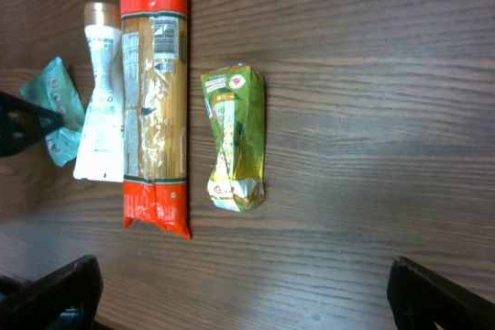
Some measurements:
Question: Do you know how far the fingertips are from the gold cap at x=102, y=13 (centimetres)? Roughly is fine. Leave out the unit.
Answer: 36

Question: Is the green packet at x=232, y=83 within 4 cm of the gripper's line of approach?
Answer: yes

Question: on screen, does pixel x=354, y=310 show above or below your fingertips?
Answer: below

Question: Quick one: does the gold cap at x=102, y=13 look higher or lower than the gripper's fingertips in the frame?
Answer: higher

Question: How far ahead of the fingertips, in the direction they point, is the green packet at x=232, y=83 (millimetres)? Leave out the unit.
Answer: 210

